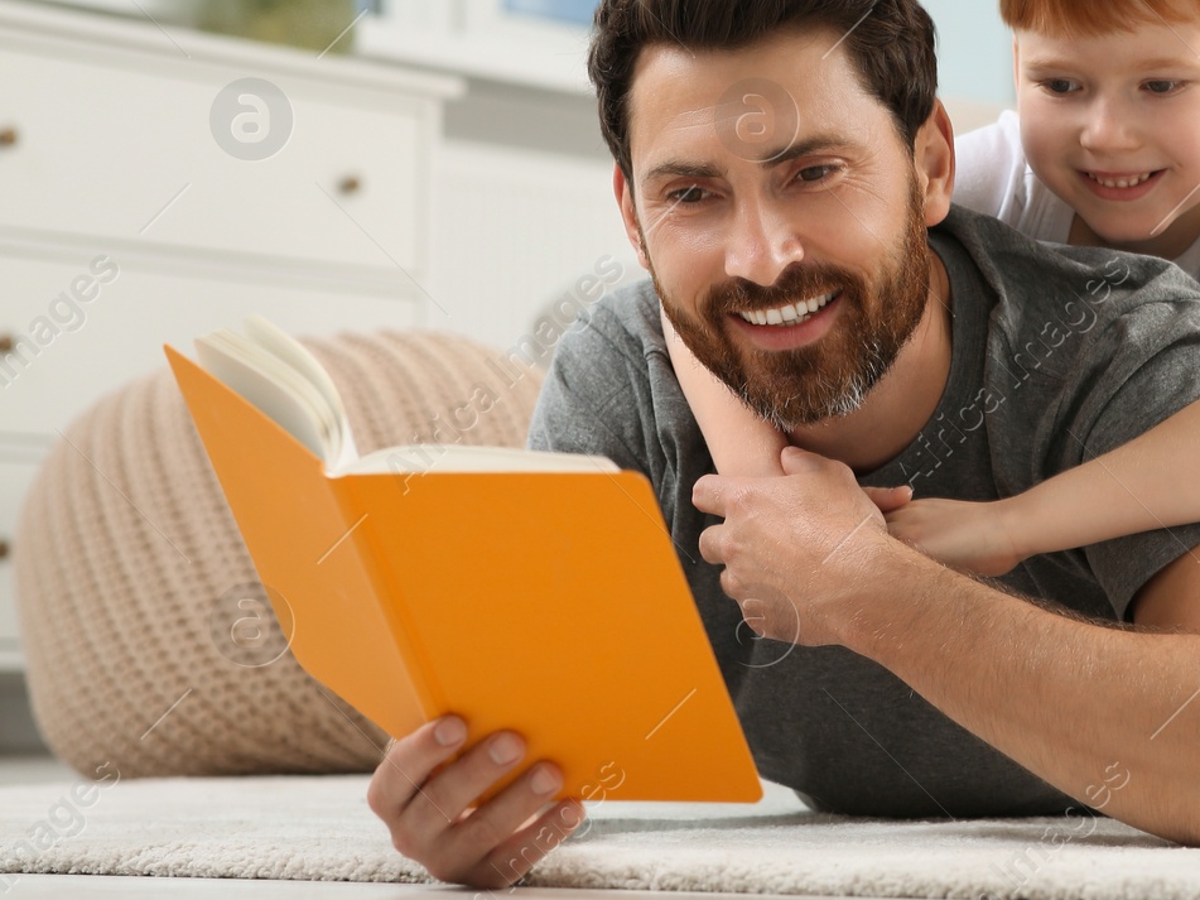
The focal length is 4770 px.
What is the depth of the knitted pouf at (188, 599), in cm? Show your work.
Edge pixels: (55, 445), (524, 442)
Real size ≈ 30.5 cm
Apparent size = sqrt((524 - 55)^2 + (445 - 442)^2) = 469 px
Depth = focal length * real size / apparent size = 4770 * 30.5 / 469 = 310.2 cm
